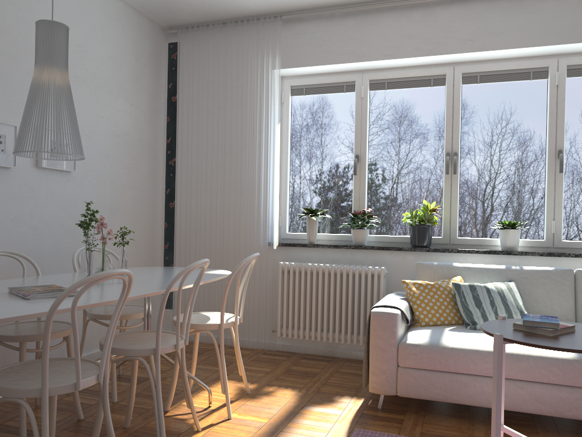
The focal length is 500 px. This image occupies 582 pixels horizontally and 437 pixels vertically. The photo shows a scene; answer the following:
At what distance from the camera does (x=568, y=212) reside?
3.88 meters

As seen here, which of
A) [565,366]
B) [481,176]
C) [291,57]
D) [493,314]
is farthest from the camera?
[291,57]

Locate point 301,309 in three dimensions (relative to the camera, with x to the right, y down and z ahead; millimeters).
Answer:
(85, 669, 4090)

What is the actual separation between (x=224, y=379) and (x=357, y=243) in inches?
70.3

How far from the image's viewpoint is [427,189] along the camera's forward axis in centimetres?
423

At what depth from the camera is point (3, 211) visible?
3160 millimetres

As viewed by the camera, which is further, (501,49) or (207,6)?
(207,6)

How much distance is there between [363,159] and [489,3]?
1.51 metres

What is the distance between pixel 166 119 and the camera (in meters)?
4.78

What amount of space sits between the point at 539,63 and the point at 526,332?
8.82ft

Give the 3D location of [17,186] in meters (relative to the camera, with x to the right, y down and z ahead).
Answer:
(-1.77, -0.26, 3.25)

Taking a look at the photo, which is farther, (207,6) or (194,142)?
(194,142)

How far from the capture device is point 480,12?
3851 mm

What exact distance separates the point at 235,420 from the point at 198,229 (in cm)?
214

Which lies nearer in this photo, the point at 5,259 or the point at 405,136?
the point at 5,259

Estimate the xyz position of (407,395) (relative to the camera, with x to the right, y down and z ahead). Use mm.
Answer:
(674, 971, 2910)

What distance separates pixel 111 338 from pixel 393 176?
9.66 feet

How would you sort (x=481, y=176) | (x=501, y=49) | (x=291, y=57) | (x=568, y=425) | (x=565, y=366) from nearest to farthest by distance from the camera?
(x=565, y=366)
(x=568, y=425)
(x=501, y=49)
(x=481, y=176)
(x=291, y=57)

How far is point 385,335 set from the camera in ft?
9.67

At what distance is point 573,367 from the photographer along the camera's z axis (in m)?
2.62

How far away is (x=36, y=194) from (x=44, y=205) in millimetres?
101

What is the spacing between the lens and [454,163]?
4039mm

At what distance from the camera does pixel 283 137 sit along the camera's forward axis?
4.61 meters
